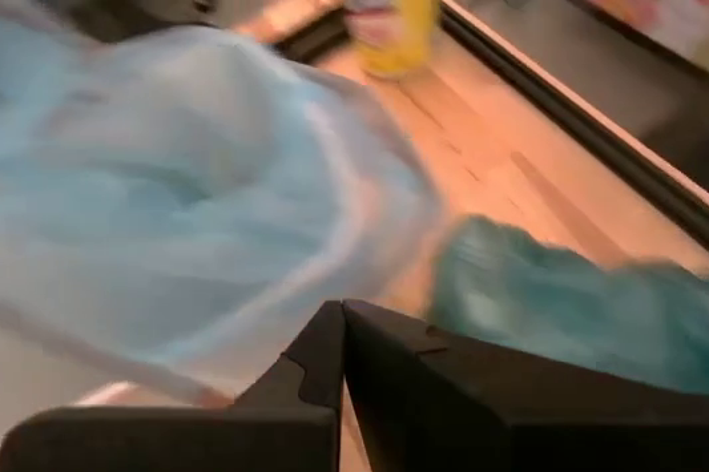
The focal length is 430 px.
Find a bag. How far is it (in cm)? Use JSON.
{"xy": [624, 321], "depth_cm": 22.0}
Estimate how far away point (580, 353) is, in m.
0.23
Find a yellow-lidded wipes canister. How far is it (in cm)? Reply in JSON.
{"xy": [391, 24], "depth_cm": 50.7}
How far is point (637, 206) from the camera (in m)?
0.41
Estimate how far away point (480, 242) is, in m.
0.29
